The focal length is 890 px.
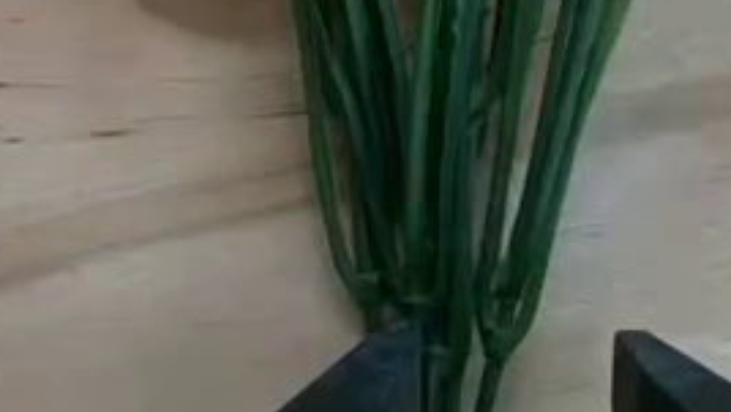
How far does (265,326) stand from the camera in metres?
0.11

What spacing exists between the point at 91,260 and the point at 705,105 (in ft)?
0.25

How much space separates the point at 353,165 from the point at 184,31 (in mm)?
25

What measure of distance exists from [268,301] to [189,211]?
0.046 ft

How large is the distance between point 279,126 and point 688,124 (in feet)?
0.17

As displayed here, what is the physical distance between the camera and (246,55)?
0.348 ft

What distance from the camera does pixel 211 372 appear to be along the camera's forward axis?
10.7 centimetres

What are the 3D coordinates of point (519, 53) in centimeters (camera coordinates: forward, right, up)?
(10.6, 1.9, 1.8)

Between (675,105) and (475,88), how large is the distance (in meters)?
0.03

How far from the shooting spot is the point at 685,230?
109 mm

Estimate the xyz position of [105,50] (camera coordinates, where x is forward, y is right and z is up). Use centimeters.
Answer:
(10.5, -3.0, 1.8)

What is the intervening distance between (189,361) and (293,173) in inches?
1.00

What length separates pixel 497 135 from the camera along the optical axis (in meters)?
0.11

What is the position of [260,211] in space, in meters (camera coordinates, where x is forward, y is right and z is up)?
(0.107, -0.012, -0.001)

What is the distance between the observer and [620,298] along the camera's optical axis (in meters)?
0.11

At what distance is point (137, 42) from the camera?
105mm

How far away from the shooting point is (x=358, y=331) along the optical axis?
0.353 ft

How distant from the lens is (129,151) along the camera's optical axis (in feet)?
0.35
